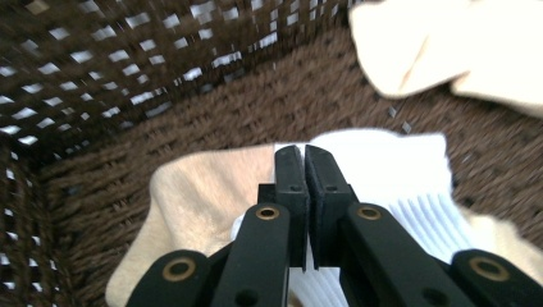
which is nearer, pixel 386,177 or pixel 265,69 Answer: pixel 386,177
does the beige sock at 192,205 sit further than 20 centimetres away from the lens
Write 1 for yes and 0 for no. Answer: 0
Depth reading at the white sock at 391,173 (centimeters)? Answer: 12.3
